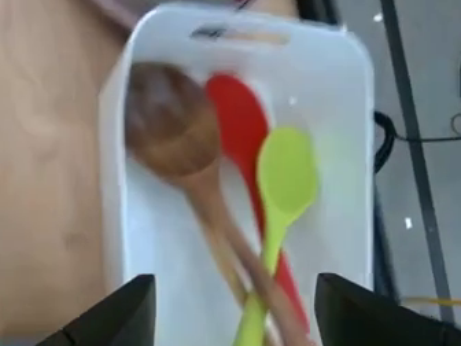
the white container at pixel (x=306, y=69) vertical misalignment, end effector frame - 2 inches up
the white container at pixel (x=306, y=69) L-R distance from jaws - 2 inches to the right
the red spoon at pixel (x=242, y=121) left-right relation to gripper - Right
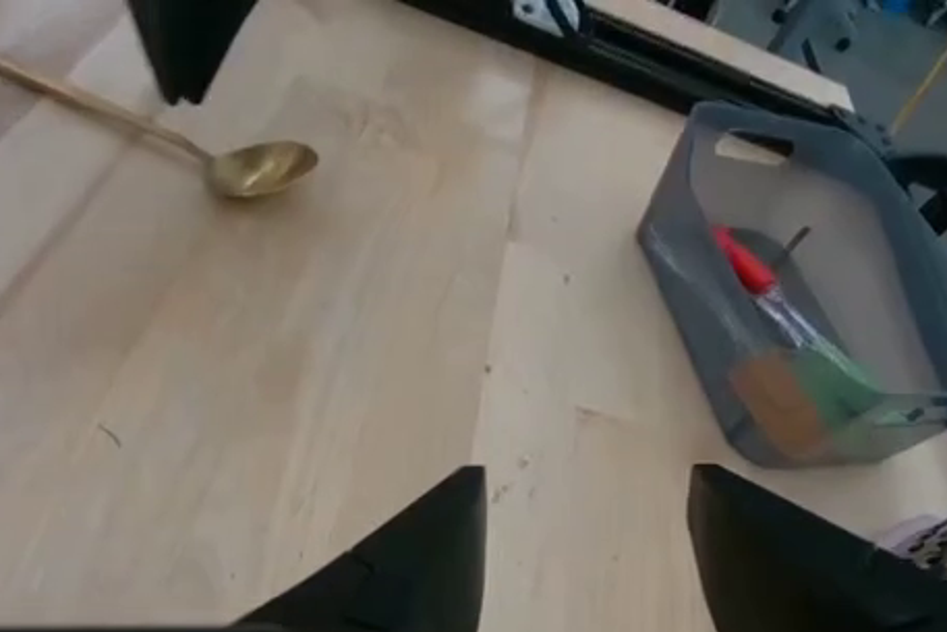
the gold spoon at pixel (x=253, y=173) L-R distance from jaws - 6 inches to the left
